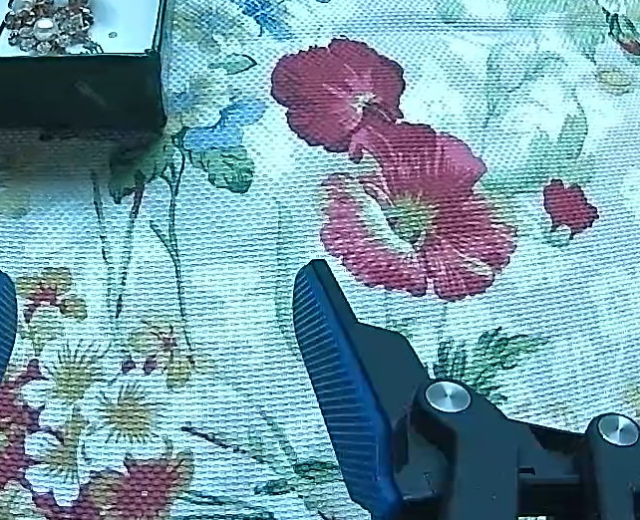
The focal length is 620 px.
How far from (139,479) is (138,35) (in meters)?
0.151

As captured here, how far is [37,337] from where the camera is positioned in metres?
0.154

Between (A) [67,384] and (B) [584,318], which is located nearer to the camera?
(A) [67,384]

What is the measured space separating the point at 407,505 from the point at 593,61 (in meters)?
0.210

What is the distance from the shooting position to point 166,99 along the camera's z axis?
0.634 ft

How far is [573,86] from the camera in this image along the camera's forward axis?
0.716 ft

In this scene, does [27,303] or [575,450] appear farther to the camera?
[27,303]

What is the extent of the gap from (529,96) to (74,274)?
6.63 inches

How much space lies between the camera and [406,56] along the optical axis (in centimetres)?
21.3

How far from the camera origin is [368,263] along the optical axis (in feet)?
0.582

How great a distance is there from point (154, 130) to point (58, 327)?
0.233ft

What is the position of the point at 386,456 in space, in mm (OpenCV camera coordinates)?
(10, 27, 82)

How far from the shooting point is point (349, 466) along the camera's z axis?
0.092 meters

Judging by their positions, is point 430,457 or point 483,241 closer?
point 430,457

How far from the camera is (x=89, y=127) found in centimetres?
18.3

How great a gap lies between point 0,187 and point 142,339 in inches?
2.69

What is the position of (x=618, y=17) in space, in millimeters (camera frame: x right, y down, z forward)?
(143, -98, 240)

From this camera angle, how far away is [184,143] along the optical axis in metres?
0.187

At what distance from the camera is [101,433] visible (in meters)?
0.147

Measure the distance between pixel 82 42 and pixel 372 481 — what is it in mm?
184

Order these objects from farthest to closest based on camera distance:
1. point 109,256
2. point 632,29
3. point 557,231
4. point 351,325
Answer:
point 632,29 → point 557,231 → point 109,256 → point 351,325

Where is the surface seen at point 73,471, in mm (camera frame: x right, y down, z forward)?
(-58, 57, 141)

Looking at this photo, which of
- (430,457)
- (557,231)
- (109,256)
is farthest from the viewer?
(557,231)
